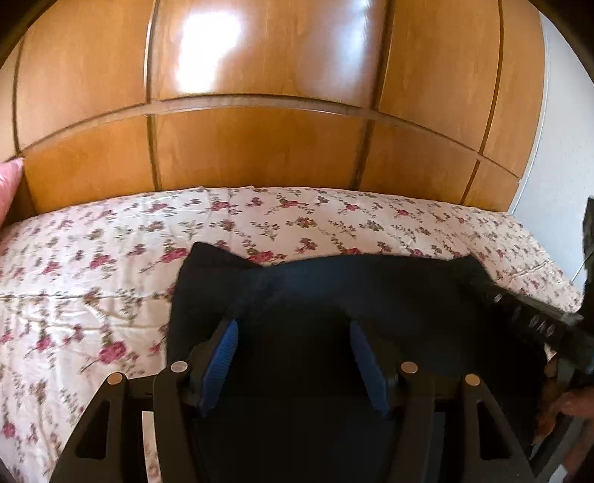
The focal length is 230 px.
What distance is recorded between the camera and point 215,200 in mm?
298

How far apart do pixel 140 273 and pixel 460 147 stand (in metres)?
0.661

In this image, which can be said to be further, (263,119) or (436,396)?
(263,119)

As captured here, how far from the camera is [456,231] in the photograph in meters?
0.341

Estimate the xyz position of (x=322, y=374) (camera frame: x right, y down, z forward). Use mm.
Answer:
(13, 68, 103)

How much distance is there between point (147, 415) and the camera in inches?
3.51

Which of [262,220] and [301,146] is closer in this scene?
[262,220]

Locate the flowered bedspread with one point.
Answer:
[71,281]

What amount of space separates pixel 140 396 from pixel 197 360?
0.089ft

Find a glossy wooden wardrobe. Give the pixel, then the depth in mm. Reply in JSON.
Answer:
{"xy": [259, 145], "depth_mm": 357}

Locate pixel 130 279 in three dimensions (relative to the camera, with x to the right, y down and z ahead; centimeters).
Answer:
(-15.6, 3.3, 17.3)

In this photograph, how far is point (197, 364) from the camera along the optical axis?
0.068 metres

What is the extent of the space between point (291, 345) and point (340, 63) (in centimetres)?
39.9

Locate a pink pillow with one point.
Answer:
[7,183]

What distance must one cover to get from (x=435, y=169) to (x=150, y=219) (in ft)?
1.869

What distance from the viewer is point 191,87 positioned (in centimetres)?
26.7

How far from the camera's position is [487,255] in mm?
304

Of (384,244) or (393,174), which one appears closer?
(384,244)

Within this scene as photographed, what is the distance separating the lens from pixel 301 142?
370mm

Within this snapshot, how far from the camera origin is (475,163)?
0.463 m
